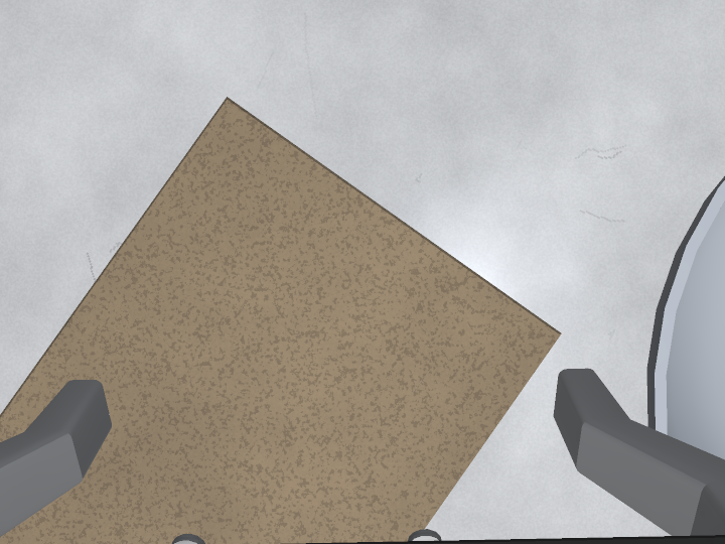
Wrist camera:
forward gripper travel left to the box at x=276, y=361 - 3.8 centimetres
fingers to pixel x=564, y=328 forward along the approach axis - 6.5 centimetres
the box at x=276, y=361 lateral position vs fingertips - left: 1.8 centimetres
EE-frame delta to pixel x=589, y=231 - right: 8.5 centimetres, up: 1.2 centimetres, forward: 7.9 centimetres
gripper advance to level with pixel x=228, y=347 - 4.0 centimetres
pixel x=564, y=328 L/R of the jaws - right
